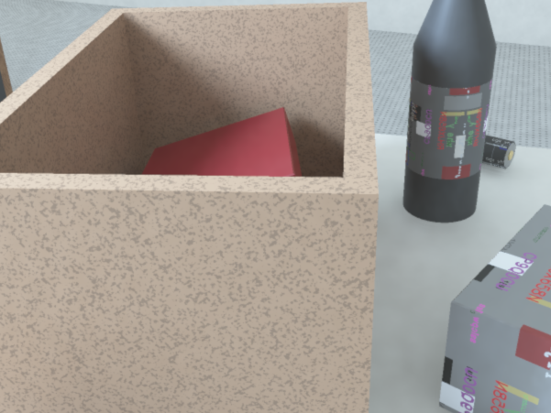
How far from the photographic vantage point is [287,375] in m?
0.317

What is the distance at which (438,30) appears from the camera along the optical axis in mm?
503

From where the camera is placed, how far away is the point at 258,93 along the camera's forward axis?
55.5 centimetres

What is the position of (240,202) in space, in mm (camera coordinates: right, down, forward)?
(-14, -1, 274)

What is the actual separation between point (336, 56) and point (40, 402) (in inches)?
13.03

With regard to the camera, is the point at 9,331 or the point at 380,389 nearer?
the point at 9,331

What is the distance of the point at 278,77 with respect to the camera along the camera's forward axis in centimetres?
54.6

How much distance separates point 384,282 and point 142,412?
22.2cm

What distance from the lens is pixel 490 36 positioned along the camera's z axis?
1.663 feet

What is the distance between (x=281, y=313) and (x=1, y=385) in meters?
0.153

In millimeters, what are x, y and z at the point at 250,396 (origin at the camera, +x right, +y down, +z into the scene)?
(-12, 90, 326)

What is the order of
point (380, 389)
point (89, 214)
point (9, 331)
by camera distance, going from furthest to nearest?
point (380, 389) > point (9, 331) > point (89, 214)

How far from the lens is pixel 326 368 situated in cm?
31.3

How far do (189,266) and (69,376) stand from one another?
3.76 inches

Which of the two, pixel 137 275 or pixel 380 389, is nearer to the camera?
pixel 137 275

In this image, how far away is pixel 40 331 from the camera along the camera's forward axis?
1.049 ft

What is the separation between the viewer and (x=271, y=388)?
1.058ft

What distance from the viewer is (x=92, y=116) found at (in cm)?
47.0

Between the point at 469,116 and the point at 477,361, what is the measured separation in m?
0.221

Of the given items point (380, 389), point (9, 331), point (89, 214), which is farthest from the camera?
point (380, 389)

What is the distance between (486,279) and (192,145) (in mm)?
248

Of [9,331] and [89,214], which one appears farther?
[9,331]

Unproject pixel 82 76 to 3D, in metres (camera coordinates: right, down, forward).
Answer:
(-0.128, -0.086, 0.450)
